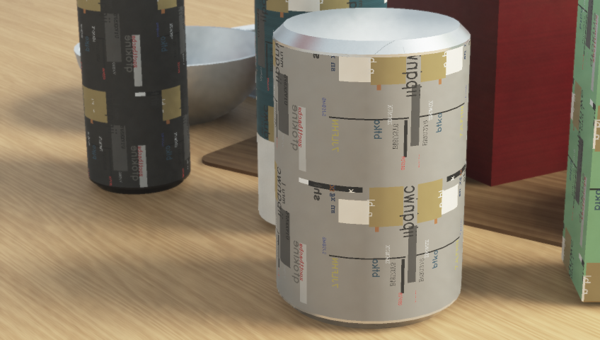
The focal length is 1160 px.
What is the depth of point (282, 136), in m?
0.432
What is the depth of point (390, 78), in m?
0.403
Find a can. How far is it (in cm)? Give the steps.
Location: (370, 163)
Edges: (371, 8), (371, 328)
Span in pixels = 328 - 8 = 320 px
Actual span ≈ 12.5 cm
Distance from the camera = focal length * actual span / span in pixels = 1160 * 12.5 / 320 = 45.3 cm
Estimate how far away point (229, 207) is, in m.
0.567
